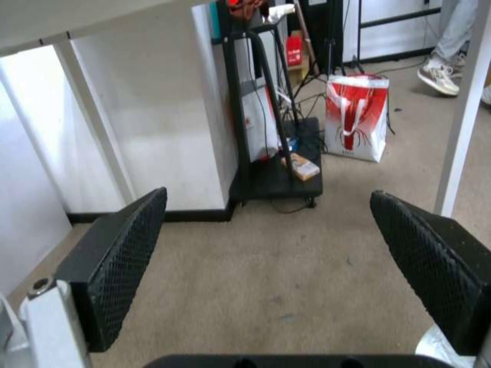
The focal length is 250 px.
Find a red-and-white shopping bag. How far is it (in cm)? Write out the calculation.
Pixel: (357, 97)
Opposite edges: (326, 116), (386, 118)
Size in the image = √((386 - 326)² + (118 - 116)²) = 60 px
Physical size ≈ 28.1 cm
Distance = focal length × physical size / size in the image = 250 × 28.1 / 60 = 117.1 cm
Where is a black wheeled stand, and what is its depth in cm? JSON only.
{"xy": [260, 179], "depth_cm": 114.4}
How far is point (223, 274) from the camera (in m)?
0.889
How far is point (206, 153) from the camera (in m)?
0.988
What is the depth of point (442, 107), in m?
1.548
